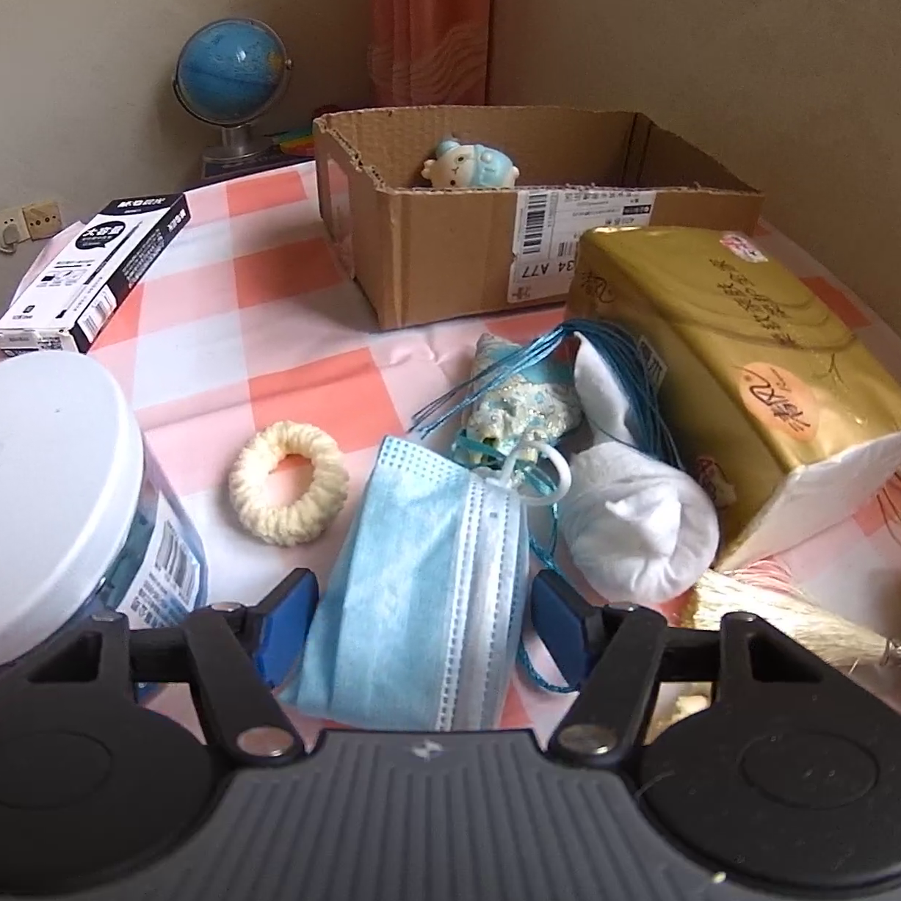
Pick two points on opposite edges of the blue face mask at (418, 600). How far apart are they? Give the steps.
True span ≈ 5.0 cm
Opposite edges: (334, 567), (519, 641)
Apparent span = √((519 − 334)² + (641 − 567)²) = 199 px
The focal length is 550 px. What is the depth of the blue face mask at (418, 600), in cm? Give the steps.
Depth = focal length × true span / apparent span = 550 × 5.0 / 199 = 13.8 cm
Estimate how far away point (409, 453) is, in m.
0.151
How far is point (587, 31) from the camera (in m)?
0.487
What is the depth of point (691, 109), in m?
0.404
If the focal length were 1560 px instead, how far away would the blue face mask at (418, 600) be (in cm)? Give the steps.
Depth = focal length × true span / apparent span = 1560 × 5.0 / 199 = 39.2 cm
